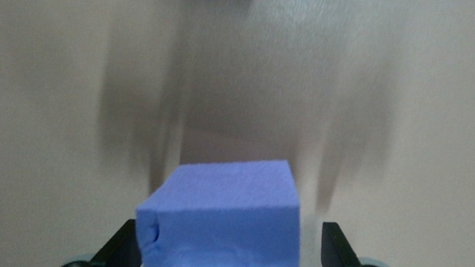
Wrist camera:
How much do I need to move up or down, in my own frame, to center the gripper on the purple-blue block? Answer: 2.9cm up
